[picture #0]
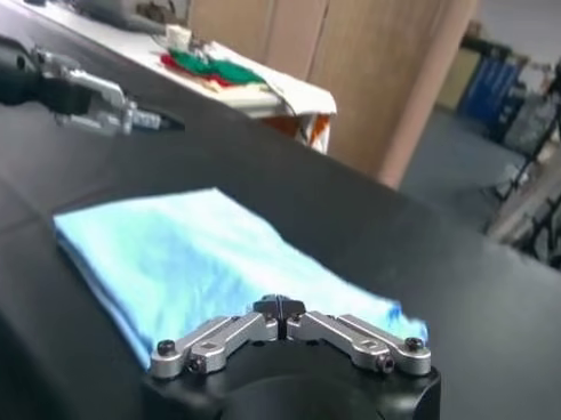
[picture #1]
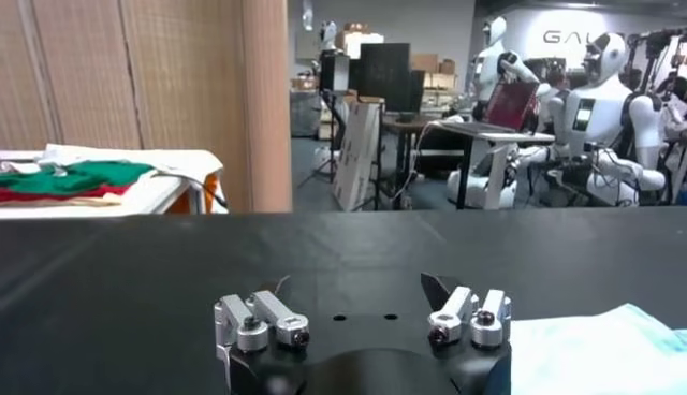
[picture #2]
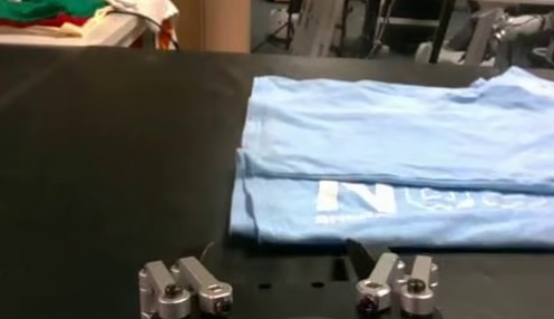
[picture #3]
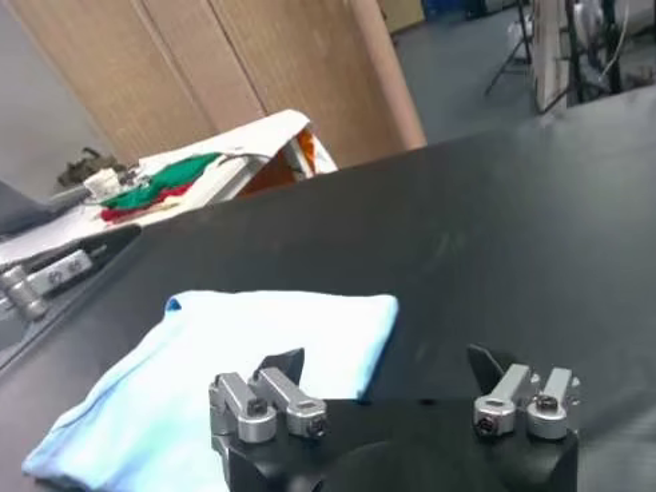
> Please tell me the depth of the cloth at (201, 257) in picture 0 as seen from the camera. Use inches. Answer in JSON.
{"estimate_in": 12.7}
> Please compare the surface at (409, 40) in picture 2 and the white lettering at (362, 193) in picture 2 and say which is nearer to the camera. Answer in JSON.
{"estimate": "white lettering at (362, 193) in picture 2"}
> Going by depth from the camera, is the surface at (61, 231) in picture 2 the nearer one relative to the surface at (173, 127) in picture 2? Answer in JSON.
{"estimate": true}
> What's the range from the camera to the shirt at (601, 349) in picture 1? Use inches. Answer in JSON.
{"estimate_in": 11.8}
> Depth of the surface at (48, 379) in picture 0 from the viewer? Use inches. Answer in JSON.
{"estimate_in": 9.0}
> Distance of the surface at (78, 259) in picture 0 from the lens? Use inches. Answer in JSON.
{"estimate_in": 12.4}
